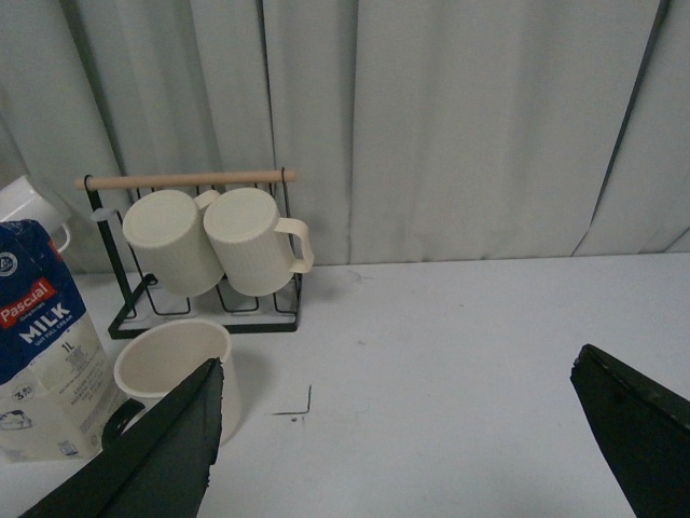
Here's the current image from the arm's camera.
Does the cream mug located at (171, 367) lie on the left-hand or right-hand side of the gripper? Answer: I'm going with left.
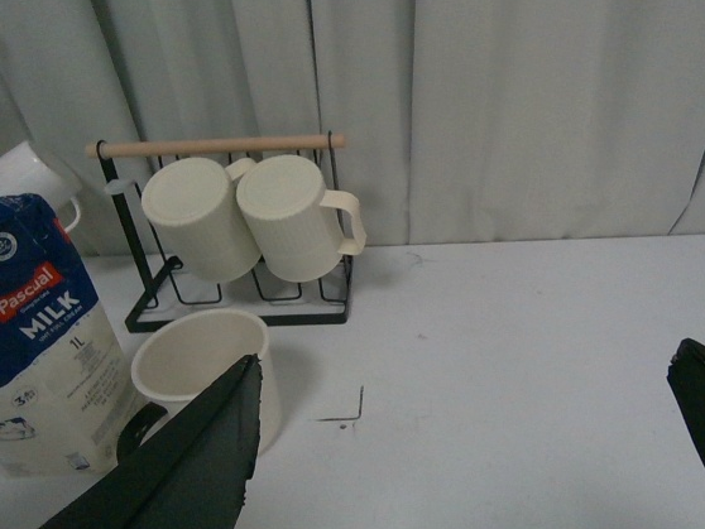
Does the milk lie on the left-hand or right-hand side of the gripper? Answer: I'm going with left.
